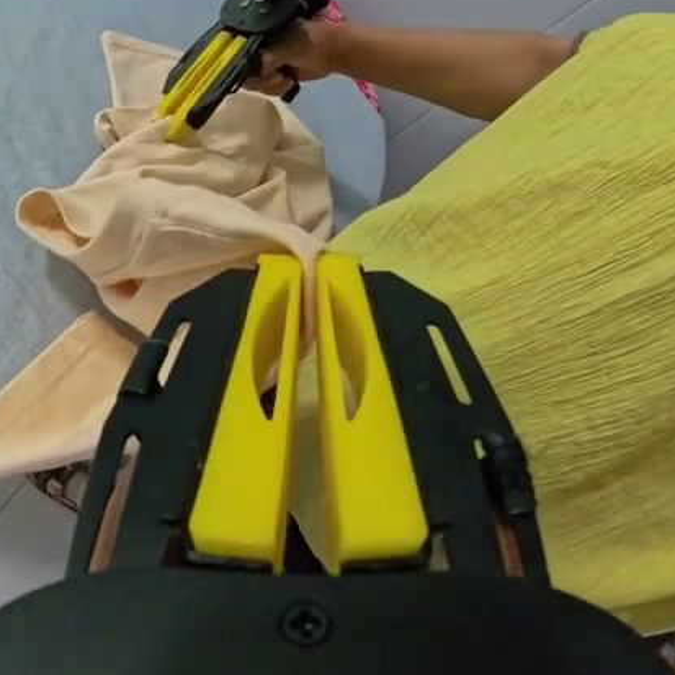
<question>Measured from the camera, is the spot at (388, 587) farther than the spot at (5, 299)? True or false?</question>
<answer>False</answer>
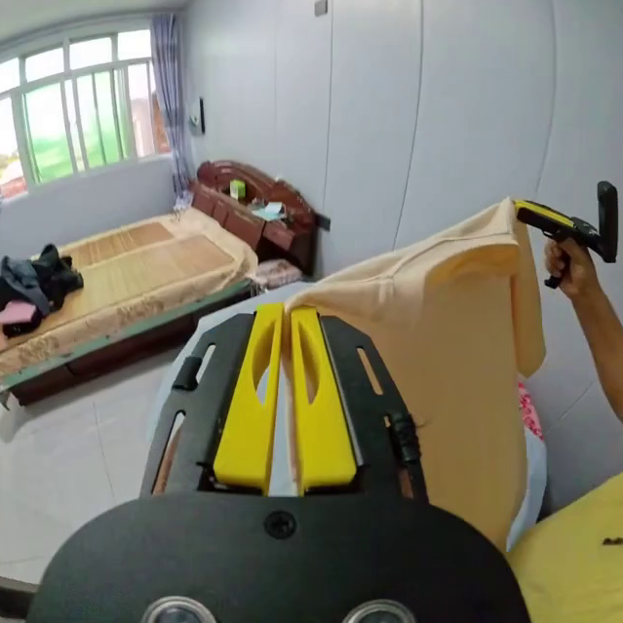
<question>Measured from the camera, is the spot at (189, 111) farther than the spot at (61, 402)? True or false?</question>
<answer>True</answer>
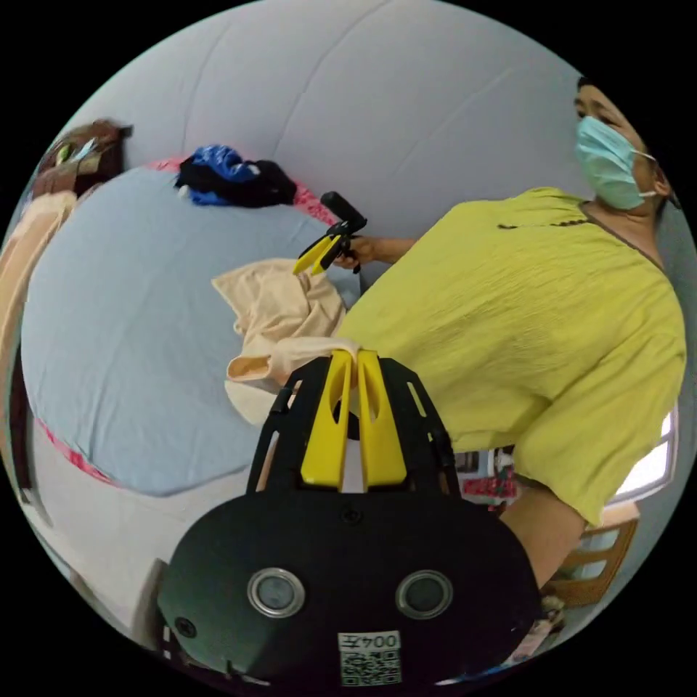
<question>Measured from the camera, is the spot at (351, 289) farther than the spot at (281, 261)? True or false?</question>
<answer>True</answer>
